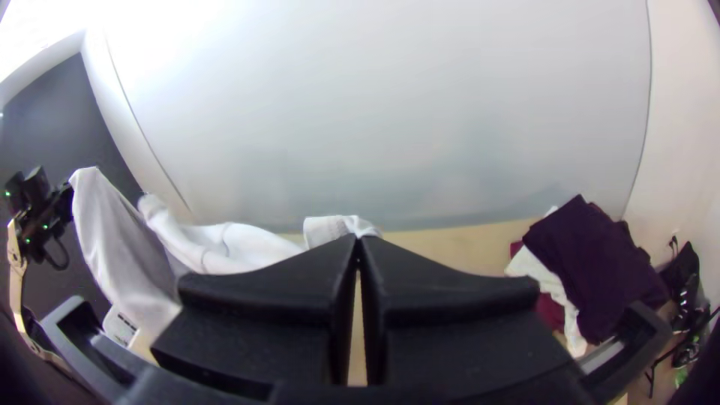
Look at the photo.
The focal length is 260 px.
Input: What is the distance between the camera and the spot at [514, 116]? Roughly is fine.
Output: About 49 centimeters.
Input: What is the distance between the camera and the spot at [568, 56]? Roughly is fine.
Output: About 37 centimeters.
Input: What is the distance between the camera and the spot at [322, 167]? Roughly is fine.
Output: About 72 centimeters.
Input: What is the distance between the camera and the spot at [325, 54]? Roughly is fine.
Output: About 53 centimeters.
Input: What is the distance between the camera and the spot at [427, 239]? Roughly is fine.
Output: About 55 centimeters.
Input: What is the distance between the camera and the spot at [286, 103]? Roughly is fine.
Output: About 63 centimeters.
